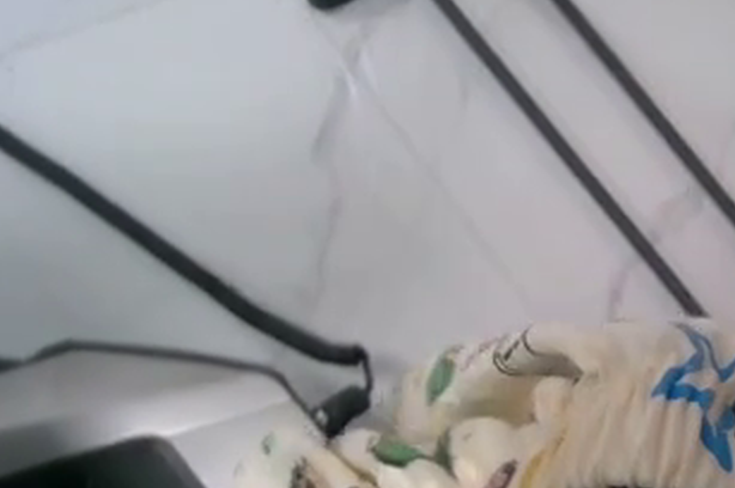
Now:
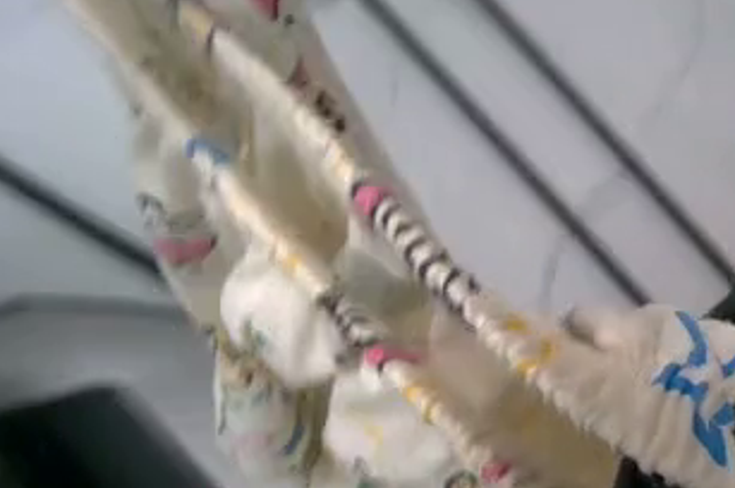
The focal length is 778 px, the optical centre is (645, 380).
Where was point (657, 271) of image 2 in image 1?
[726, 295]
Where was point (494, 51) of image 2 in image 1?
[566, 54]
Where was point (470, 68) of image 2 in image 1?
[540, 72]
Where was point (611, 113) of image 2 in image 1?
[686, 122]
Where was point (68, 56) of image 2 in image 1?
[132, 59]
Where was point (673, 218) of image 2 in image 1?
out of view
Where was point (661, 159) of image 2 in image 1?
out of view
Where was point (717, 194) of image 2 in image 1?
out of view
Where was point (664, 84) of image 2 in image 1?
out of view
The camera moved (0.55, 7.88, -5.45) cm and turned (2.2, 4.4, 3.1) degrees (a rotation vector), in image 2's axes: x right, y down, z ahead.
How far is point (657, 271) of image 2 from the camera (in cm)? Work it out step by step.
Match in image 1: (726, 295)
Lens distortion: small
Corrected for the turn = (726, 295) rotated by (-2.2, -4.4, -3.1) degrees = (662, 323)
Parallax in y = 323 - 271 = 52 px
Pixels from centre = 323 - 380 = -57 px
Depth = (focal length × move down - pixels from centre × move ahead) / parallax = (778 × 7.88 - (-57) × (-5.45)) / 52 = (6130.64 - 310.65) / 52 = 5819.99 / 52 = 111.9 cm
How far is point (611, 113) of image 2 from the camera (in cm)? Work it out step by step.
Match in image 1: (686, 122)
Lens distortion: small
Corrected for the turn = (686, 122) rotated by (-2.2, -4.4, -3.1) degrees = (613, 155)
Parallax in y = 155 - 113 = 42 px
Pixels from centre = 155 - 380 = -225 px
Depth = (focal length × move down - pixels from centre × move ahead) / parallax = (778 × 7.88 - (-225) × (-5.45)) / 42 = (6130.64 - 1226.25) / 42 = 4904.39 / 42 = 116.8 cm
